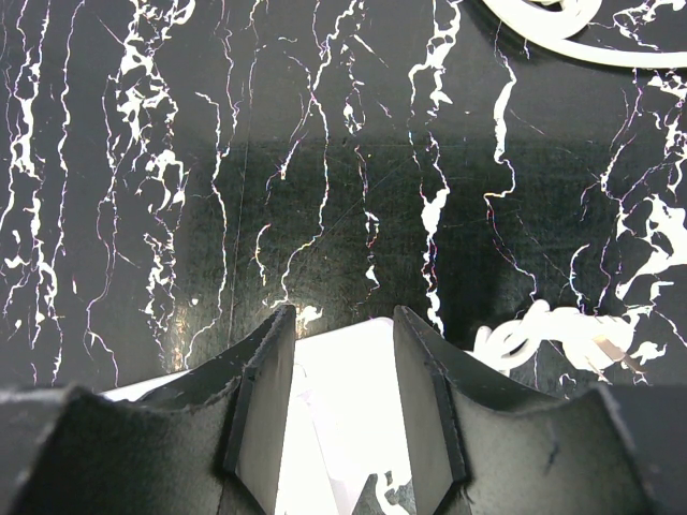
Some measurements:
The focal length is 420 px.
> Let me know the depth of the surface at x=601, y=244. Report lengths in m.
0.23 meters
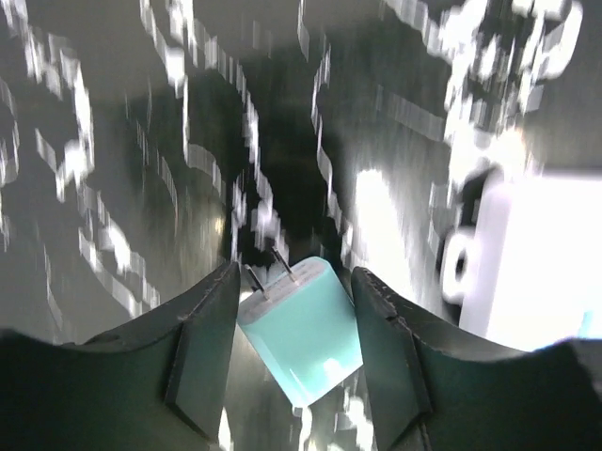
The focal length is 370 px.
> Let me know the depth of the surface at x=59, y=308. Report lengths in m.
0.17 meters
